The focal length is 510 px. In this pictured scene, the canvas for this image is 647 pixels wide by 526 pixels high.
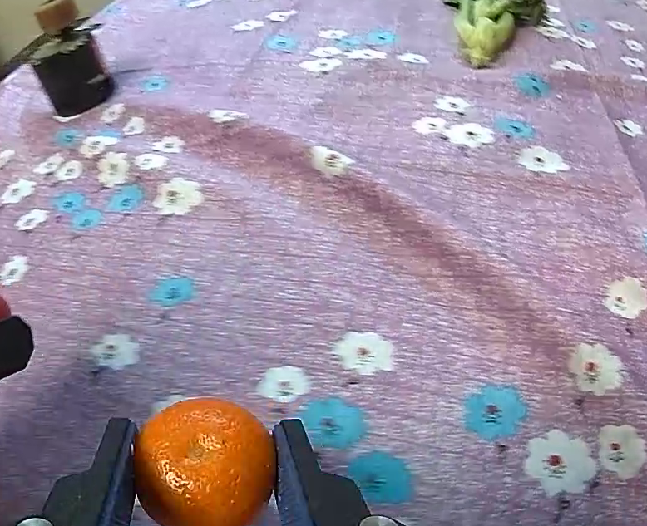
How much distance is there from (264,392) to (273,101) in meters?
0.204

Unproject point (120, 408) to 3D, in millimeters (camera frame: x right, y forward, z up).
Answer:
(-78, 182, -57)

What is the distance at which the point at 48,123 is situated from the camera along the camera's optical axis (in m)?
0.340

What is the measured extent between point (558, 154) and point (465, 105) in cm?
6.7

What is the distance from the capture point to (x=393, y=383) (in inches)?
7.07

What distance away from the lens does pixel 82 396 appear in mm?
186

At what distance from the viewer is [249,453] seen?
0.342 ft

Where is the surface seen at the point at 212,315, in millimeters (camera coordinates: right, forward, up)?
(-46, 209, -22)

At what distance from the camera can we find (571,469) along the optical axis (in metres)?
0.151

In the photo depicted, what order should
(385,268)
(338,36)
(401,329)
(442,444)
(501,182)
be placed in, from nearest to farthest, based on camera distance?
(442,444)
(401,329)
(385,268)
(501,182)
(338,36)

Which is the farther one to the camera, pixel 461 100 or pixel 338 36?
pixel 338 36

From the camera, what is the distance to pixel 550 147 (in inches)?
10.21

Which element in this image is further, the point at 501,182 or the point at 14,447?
the point at 501,182

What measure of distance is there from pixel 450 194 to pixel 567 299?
77mm

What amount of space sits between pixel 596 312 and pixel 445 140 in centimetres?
12.6

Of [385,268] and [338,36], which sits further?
[338,36]

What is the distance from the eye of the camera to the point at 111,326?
8.25 inches

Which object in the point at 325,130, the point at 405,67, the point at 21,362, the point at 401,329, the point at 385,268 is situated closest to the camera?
the point at 21,362

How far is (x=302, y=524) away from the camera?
0.083 m

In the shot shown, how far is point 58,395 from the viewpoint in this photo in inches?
7.37

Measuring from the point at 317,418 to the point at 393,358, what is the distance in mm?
36

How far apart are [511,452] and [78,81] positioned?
36.8cm

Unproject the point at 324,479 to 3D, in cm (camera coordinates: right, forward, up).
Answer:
(0.2, 9.2, -4.1)
